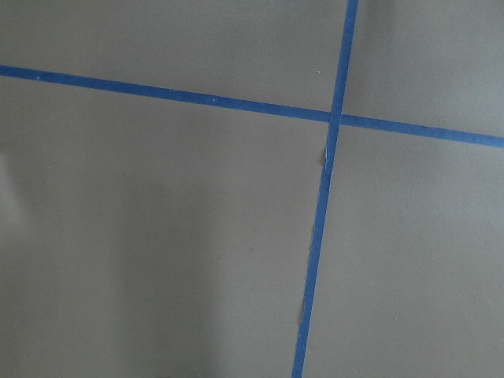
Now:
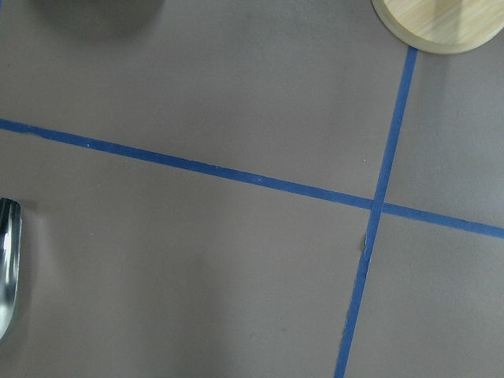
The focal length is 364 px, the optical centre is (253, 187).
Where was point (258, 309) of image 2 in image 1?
[223, 231]
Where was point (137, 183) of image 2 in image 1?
[90, 113]
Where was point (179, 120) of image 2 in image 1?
[128, 45]
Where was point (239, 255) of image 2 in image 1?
[199, 178]
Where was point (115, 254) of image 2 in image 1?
[74, 186]
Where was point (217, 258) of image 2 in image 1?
[178, 183]
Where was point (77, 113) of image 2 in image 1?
[24, 46]
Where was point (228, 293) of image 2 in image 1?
[192, 217]
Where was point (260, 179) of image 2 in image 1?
[214, 99]
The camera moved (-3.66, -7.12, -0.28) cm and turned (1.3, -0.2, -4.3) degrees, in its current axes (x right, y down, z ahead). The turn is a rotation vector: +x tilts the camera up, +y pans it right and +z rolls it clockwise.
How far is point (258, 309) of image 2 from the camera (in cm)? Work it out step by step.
Match in image 1: (223, 231)
Lens distortion: small
Without the rotation = (223, 231) rotated by (-1.3, 0.2, 4.3) degrees = (221, 237)
Shift in y = 237 - 309 = -72 px
Pixels from centre = 237 - 187 = 50 px
Depth = (focal length · move down - pixels from centre · move ahead) / shift = (364 · (-7.12) - 50 · (-0.28)) / (-72) = (-2591.68 - (-14)) / (-72) = -2577.68 / (-72) = 35.8 cm
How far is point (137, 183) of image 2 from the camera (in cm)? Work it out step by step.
Match in image 1: (90, 113)
Lens distortion: small
Without the rotation = (90, 113) rotated by (-1.3, 0.2, 4.3) degrees = (98, 110)
Shift in y = 110 - 183 = -73 px
Pixels from centre = 110 - 187 = -77 px
Depth = (focal length · move down - pixels from centre · move ahead) / shift = (364 · (-7.12) - (-77) · (-0.28)) / (-73) = (-2591.68 - 21.56) / (-73) = -2613.24 / (-73) = 35.8 cm
